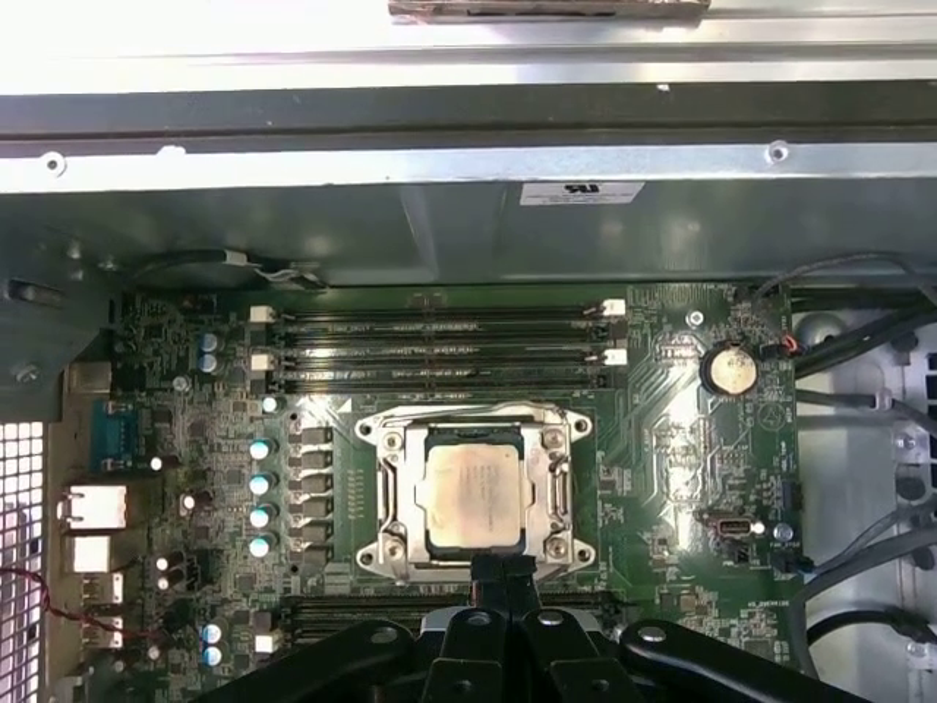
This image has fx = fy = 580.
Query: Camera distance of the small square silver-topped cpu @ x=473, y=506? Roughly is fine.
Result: 24 cm
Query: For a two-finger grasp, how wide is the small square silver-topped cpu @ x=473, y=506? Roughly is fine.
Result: 4 cm
